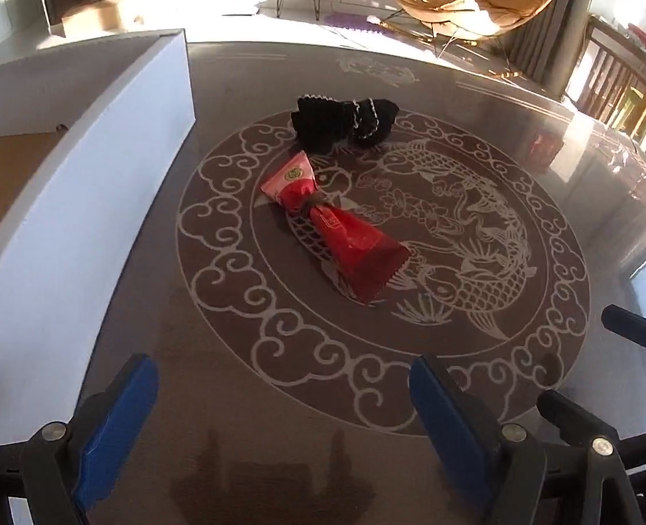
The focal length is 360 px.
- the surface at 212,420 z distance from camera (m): 0.173
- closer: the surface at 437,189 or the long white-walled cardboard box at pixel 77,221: long white-walled cardboard box at pixel 77,221
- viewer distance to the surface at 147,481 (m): 0.146
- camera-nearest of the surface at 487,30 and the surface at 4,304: surface at 4,304
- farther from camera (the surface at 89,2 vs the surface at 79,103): surface at 89,2
